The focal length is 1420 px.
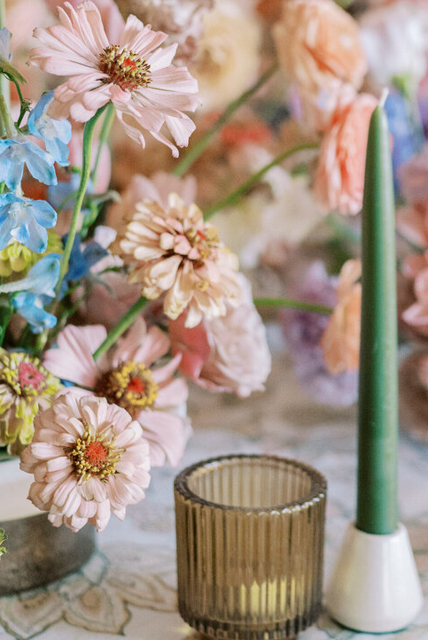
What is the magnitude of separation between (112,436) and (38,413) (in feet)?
0.14

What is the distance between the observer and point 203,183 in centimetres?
97

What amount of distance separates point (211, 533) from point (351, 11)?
622mm

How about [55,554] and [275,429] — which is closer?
[55,554]

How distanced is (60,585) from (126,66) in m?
0.28

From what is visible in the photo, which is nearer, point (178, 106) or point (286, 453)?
point (178, 106)

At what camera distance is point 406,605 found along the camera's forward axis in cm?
69

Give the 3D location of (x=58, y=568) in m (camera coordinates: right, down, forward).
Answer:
(-0.08, 0.12, 0.72)

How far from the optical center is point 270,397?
1.02 m

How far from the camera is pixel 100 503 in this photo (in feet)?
1.97

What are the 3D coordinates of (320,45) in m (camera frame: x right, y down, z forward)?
(0.06, -0.15, 0.75)

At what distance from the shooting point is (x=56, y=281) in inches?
25.7

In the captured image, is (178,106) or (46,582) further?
(46,582)

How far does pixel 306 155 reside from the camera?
0.93 m

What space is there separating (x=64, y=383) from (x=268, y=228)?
0.28 m

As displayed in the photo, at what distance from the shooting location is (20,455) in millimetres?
614

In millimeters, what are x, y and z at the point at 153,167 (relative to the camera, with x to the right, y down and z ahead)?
(-41, -105, 971)

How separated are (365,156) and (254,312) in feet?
0.32

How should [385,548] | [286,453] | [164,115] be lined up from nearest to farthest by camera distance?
[164,115] → [385,548] → [286,453]

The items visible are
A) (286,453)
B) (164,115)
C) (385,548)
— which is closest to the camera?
(164,115)

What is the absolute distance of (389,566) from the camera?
0.68 meters

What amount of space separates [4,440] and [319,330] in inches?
13.9

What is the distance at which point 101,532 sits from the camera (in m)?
0.79
